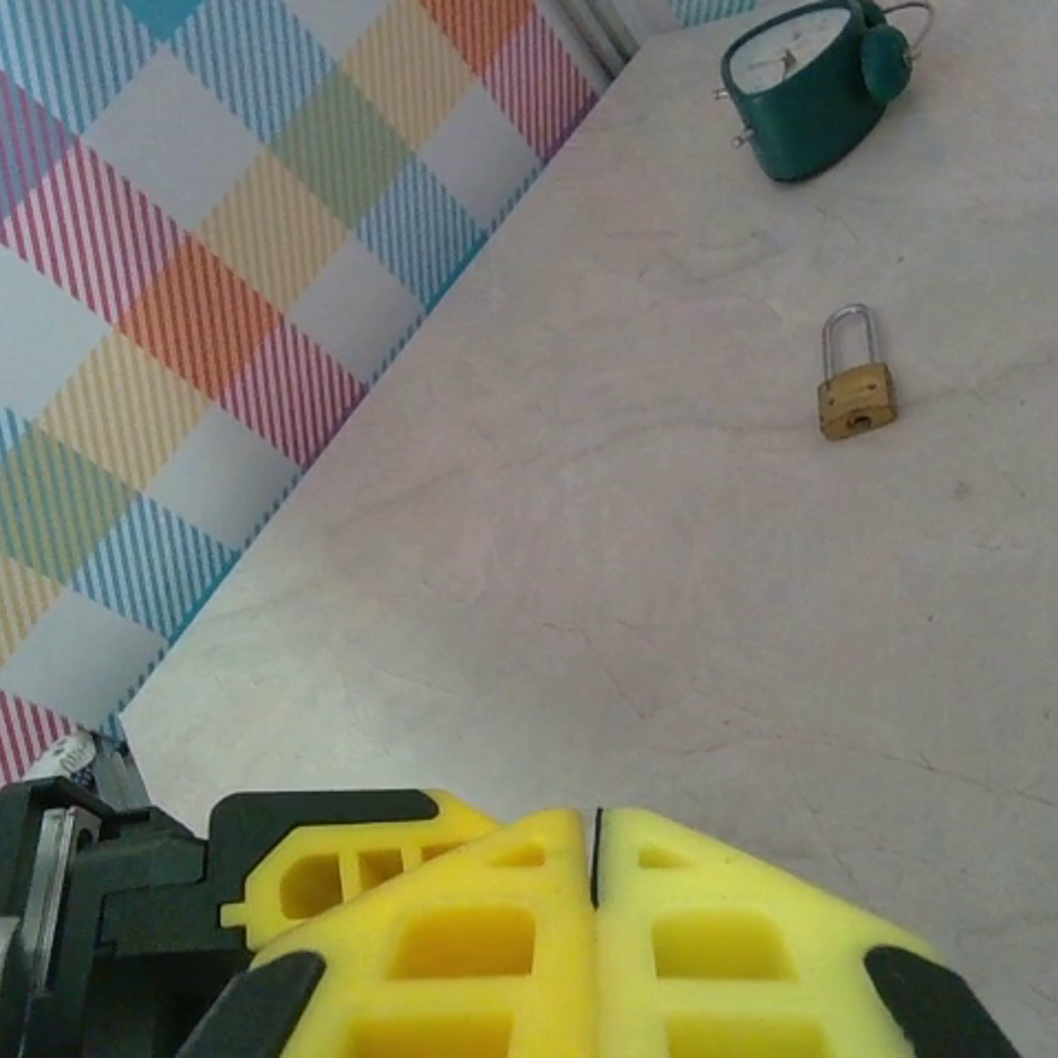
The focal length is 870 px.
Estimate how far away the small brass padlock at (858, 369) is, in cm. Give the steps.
Real size: about 2.6 cm
Edges: (824, 375), (887, 365)
Size in pixels = sqrt((887 - 824)^2 + (375 - 365)^2) = 64 px
Depth = focal length * real size / size in pixels = 870 * 2.6 / 64 = 35.3 cm
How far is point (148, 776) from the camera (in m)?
0.56
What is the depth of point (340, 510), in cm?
60.5
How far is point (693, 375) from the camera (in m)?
0.45
